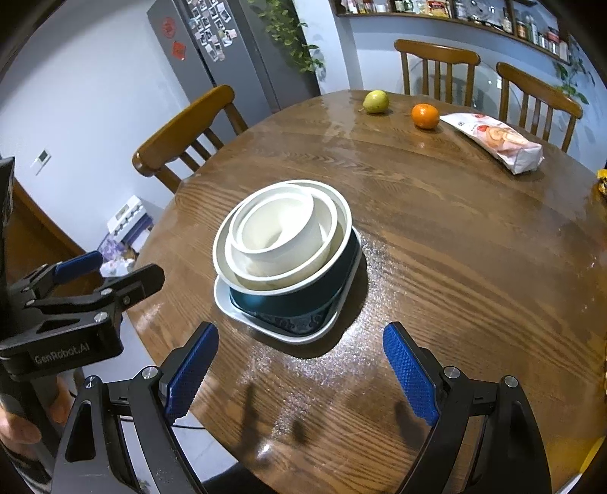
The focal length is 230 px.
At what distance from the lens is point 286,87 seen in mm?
1115

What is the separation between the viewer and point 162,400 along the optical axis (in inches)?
2.45

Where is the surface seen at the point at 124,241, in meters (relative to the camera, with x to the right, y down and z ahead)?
(-1.274, -0.138, 1.329)

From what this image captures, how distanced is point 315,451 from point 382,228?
0.848ft

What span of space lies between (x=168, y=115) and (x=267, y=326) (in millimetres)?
1919

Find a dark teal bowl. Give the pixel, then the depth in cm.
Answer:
(295, 298), 19.2 cm

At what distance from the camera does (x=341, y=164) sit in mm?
367

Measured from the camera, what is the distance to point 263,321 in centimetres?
23.4

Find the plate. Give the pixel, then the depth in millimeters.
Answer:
[281, 334], 213 millimeters

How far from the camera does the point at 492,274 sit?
0.203 meters

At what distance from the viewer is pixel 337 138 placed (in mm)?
422

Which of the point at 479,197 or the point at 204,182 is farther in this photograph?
the point at 204,182

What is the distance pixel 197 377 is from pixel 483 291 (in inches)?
10.62

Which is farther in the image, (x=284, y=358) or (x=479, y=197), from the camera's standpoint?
(x=479, y=197)

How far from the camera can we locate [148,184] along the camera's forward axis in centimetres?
150.7

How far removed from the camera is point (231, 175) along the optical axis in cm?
44.0

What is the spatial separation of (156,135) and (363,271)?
58.5cm

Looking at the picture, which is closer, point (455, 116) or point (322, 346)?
point (322, 346)

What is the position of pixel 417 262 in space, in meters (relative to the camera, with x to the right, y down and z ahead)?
(0.130, 0.002, 0.240)
